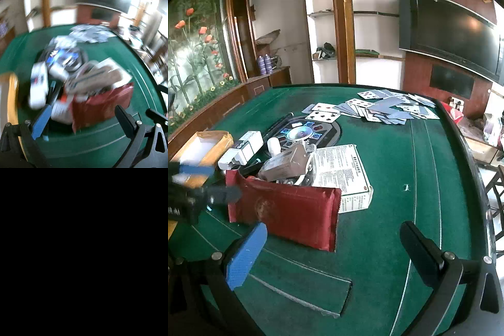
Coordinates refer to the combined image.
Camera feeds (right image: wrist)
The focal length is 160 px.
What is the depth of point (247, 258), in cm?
7.5
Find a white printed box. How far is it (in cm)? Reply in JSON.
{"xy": [345, 170], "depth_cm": 22.5}
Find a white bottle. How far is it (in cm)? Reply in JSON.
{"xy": [274, 145], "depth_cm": 29.5}
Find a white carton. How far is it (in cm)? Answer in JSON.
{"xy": [242, 149], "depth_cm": 27.9}
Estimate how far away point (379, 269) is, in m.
0.17
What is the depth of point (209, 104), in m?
0.90
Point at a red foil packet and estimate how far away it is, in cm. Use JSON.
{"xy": [288, 212], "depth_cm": 18.2}
